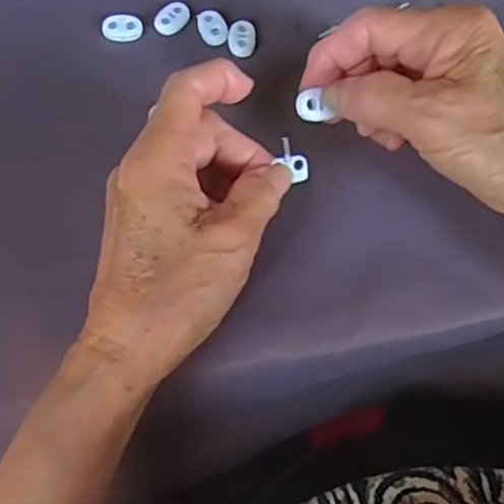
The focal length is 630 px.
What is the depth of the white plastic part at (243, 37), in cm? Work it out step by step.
Edge pixels: (241, 20), (241, 58)
Physical size ≈ 2.2 cm
Size in pixels = 58 - 20 = 38 px
Distance = focal length * physical size / size in pixels = 630 * 2.2 / 38 = 36.5 cm
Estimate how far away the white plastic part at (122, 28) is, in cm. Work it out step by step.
Edge pixels: (101, 28), (143, 28)
Physical size ≈ 2.4 cm
Size in pixels = 143 - 101 = 42 px
Distance = focal length * physical size / size in pixels = 630 * 2.4 / 42 = 36.0 cm
